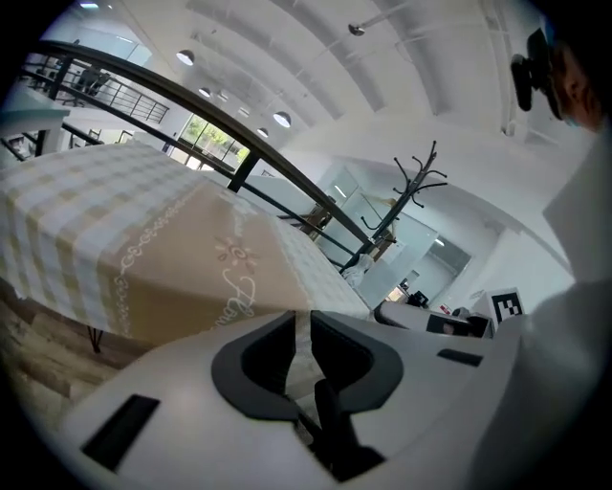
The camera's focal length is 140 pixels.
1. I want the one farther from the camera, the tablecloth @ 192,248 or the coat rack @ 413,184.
coat rack
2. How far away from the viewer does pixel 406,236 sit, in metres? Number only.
2.879
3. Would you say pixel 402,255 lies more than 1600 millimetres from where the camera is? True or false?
true
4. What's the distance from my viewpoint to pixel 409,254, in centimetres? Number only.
276.2
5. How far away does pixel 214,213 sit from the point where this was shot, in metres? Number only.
0.325
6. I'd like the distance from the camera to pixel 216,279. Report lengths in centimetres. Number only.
18.3
